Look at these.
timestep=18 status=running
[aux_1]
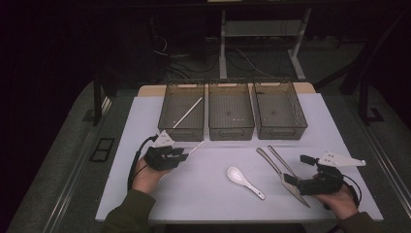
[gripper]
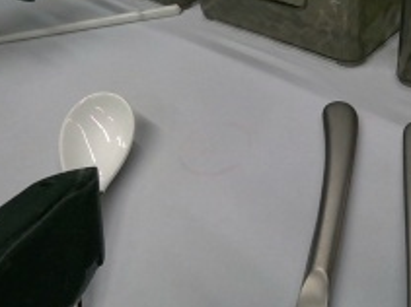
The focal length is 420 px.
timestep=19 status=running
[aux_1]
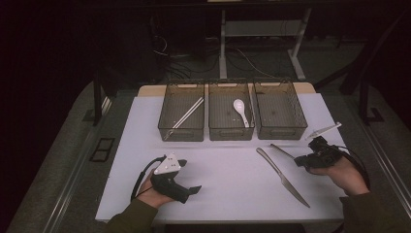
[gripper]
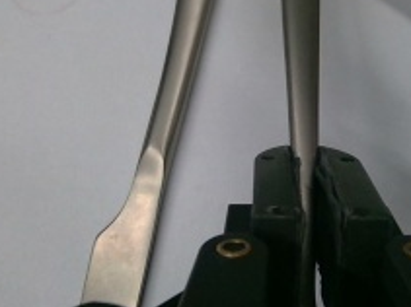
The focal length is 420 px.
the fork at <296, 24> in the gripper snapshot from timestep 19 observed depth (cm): 9.2
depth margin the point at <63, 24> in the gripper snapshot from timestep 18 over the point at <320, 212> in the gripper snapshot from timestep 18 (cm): 21.7
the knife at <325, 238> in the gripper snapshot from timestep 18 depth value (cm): 16.8
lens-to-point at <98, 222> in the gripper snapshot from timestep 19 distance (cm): 15.6
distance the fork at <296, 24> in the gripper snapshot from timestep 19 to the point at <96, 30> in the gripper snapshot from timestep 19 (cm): 10.5
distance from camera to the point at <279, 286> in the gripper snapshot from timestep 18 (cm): 16.2
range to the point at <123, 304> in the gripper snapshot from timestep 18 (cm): 17.6
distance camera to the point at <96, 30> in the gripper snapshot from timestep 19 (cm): 17.3
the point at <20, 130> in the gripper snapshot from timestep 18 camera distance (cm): 28.5
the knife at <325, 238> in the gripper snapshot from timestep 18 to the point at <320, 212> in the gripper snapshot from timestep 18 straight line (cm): 1.3
